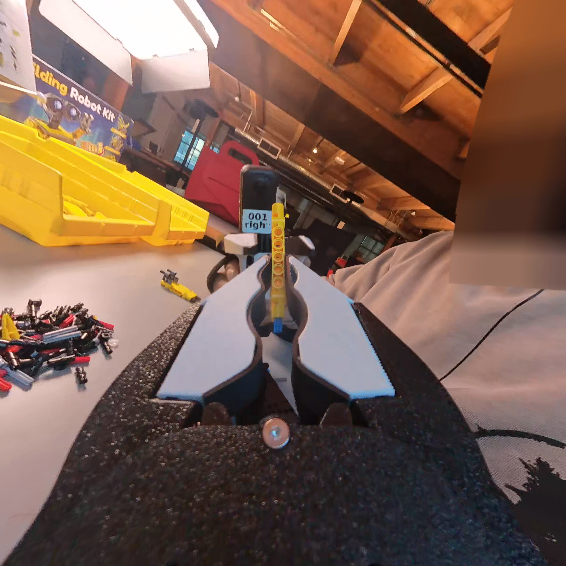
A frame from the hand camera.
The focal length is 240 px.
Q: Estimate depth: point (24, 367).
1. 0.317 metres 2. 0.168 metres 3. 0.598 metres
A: 2.
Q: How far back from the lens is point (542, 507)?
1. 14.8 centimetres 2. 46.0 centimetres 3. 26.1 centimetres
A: 1.
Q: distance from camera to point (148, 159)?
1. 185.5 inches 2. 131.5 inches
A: 2.
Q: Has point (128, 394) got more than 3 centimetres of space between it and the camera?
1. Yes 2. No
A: 1.
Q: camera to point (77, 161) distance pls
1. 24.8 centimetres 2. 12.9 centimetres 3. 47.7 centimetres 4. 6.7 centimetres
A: 3.
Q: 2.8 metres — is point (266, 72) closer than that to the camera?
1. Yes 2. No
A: 2.
